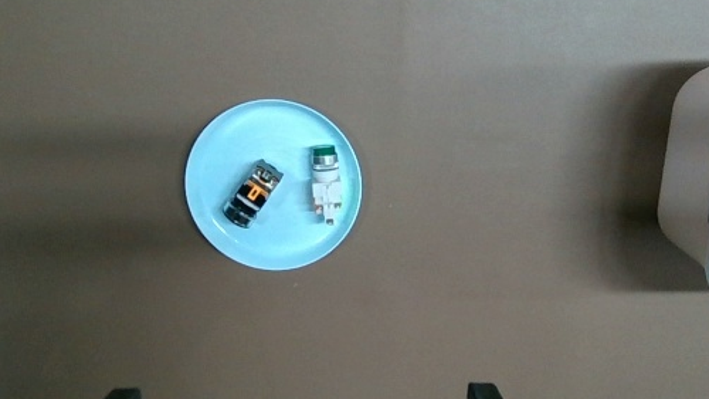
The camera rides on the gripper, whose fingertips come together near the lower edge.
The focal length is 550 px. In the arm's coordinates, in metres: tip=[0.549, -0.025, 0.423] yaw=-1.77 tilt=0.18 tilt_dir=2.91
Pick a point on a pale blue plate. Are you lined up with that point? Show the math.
Pale blue plate: at (277, 132)
Going straight down, the gripper lands at: (334, 140)
Offset right in the image ≈ -0.060 m
Offset up in the image ≈ 0.008 m
Image right, in the arm's axes = (cos(yaw), sin(yaw)) = (cos(-1.77), sin(-1.77)) = (-0.198, -0.980)
Image up, in the arm's axes = (-sin(yaw), cos(yaw)) = (0.980, -0.198)
Move = offset right × image right + offset up × image up = -0.060 × (-0.198, -0.980) + 0.008 × (0.980, -0.198) = (0.020, 0.057) m
Goal = tip + move = (0.549, -0.025) + (0.020, 0.057) = (0.569, 0.032) m
Distance to move = √(0.020² + 0.057²) = 0.060 m
Lined up (within 0.02 m)? 0.060 ≥ 0.02, so no
